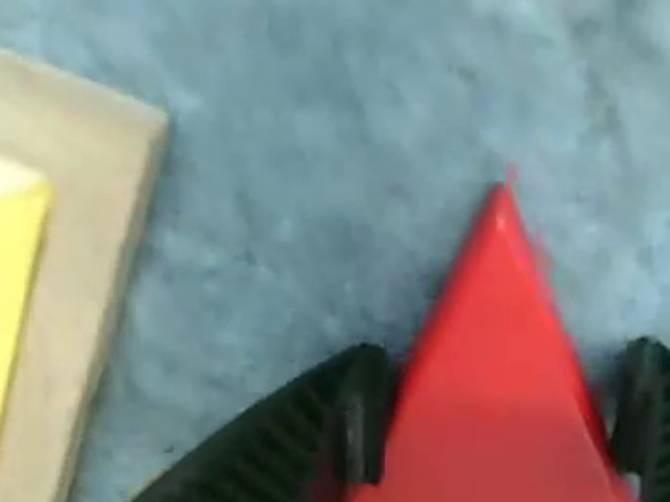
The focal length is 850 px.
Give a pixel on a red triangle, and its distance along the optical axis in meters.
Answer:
(491, 484), 0.114 meters

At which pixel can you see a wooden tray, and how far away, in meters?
(97, 233), 0.106 meters

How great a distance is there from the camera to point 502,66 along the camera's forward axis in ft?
0.32

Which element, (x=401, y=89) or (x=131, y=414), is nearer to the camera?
(x=401, y=89)

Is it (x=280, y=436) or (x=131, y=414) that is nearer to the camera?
(x=280, y=436)

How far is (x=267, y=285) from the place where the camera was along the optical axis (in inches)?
4.61

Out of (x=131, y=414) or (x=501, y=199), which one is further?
(x=131, y=414)

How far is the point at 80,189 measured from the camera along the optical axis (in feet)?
0.34

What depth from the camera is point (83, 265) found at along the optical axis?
0.356 feet

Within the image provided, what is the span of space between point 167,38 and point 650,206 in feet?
0.20

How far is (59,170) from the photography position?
102 millimetres

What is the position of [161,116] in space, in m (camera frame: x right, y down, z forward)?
(-0.021, -0.016, 0.105)

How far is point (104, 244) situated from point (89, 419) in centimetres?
3.9

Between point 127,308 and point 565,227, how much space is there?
2.39 inches

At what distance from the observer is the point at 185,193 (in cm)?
11.2

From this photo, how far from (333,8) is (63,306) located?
0.05 m

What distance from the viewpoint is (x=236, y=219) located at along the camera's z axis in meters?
0.11

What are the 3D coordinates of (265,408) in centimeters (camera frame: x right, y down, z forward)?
(-0.8, 1.9, 10.5)

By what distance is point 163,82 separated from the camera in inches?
4.09
